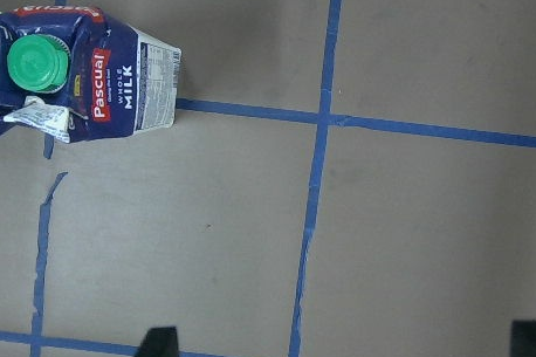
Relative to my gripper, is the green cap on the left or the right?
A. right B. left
B.
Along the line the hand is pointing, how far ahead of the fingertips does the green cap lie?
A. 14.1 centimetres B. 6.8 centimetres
A.
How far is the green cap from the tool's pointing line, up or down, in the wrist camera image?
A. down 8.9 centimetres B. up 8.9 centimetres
B.
